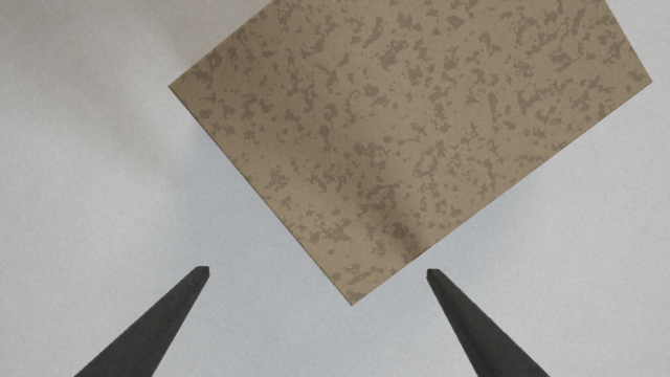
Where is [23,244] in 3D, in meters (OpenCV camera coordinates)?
(-0.121, 0.022, 0.169)

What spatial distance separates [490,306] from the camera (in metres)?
0.185

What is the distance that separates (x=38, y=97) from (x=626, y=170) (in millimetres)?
229

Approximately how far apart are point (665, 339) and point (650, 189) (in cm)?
7.0

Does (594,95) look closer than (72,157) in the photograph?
Yes

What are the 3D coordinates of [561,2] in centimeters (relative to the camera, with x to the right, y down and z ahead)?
(6.3, -5.1, 12.0)

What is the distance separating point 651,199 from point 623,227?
1.6 cm

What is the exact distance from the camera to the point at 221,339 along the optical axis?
0.594 feet

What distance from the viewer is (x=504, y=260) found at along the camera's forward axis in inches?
7.16

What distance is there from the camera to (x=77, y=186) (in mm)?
166

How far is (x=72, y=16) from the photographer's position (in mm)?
155

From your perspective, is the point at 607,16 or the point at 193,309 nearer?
the point at 607,16

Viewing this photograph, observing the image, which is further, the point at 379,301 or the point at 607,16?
the point at 379,301

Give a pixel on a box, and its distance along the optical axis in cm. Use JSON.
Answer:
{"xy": [402, 113], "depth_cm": 12.4}

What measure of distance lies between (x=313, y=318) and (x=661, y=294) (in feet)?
0.496

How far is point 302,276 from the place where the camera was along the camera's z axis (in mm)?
178

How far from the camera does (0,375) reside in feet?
0.585

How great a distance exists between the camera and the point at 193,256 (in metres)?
0.174
